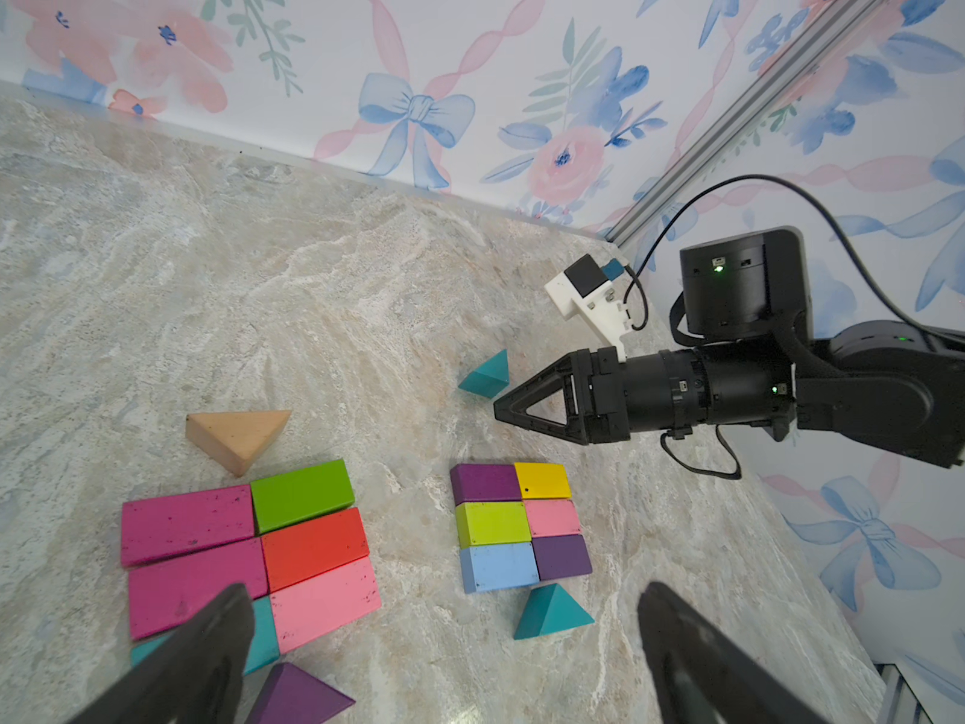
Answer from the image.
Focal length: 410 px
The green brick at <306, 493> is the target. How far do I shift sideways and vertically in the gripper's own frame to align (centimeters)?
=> Left 8.9 cm, down 9.3 cm
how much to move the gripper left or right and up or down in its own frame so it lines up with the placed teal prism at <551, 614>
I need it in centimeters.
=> Right 7.3 cm, down 18.6 cm
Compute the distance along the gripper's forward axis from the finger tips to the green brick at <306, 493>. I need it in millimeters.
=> 132 mm
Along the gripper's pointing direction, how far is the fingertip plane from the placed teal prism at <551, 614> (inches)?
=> 4.7 in
